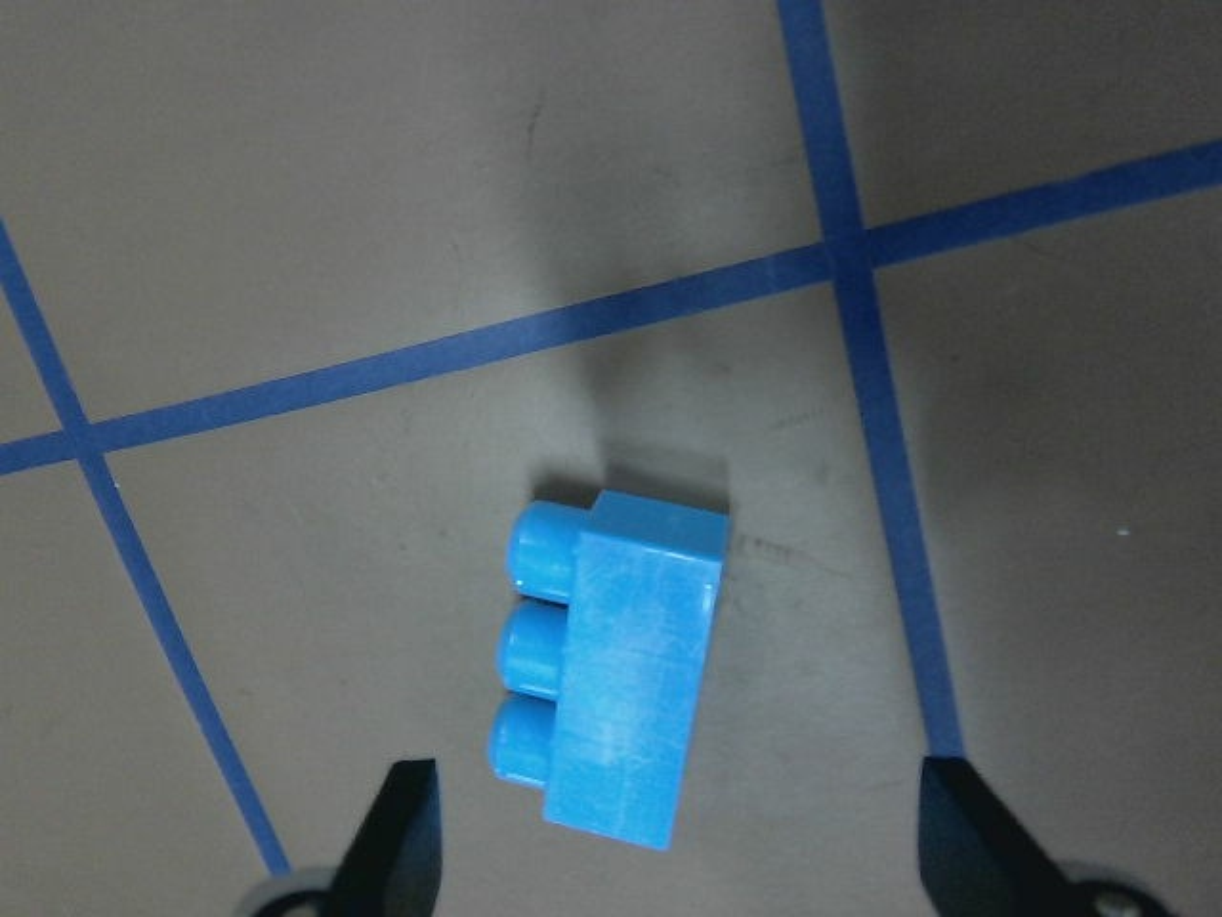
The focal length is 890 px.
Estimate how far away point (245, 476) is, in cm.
27.2
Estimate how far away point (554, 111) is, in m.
0.221
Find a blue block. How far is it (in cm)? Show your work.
Pixel: (604, 669)
Endpoints: (564, 824), (627, 496)
Size in the image = sqrt((627 - 564)**2 + (824 - 496)**2) = 334 px
Physical size ~ 9.7 cm
Distance from the camera = focal length * physical size / size in the image = 890 * 9.7 / 334 = 25.8 cm
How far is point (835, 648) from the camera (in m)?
0.255
